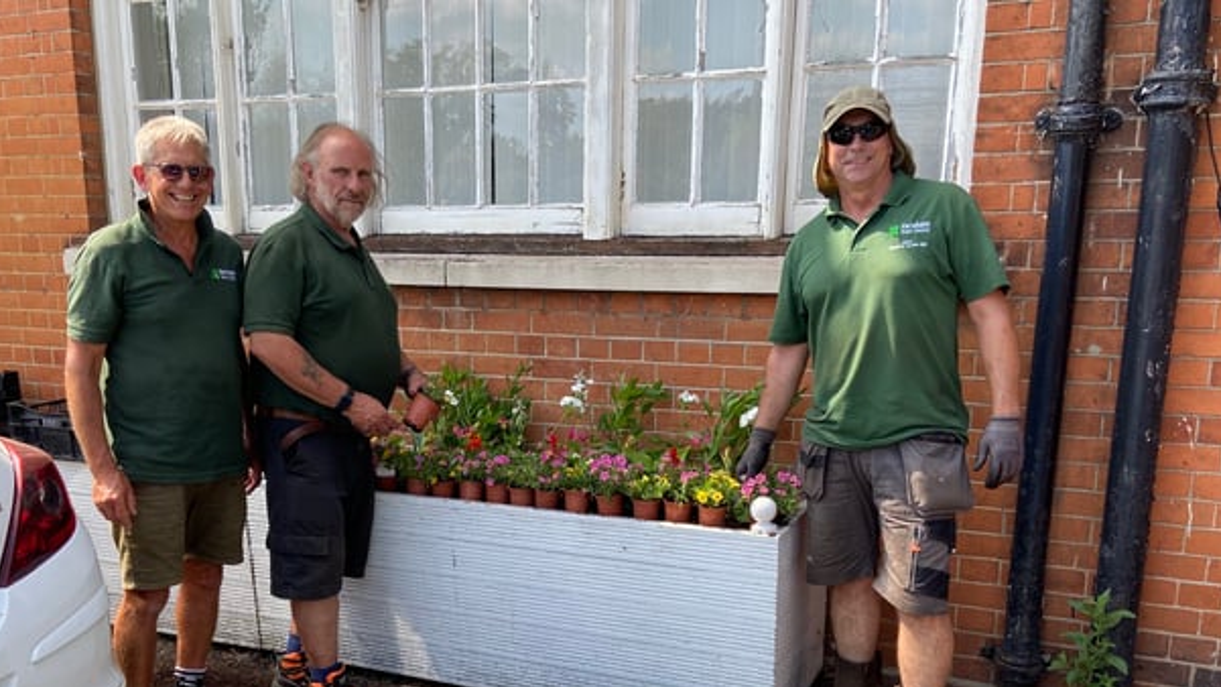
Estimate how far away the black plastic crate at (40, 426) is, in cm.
540.2
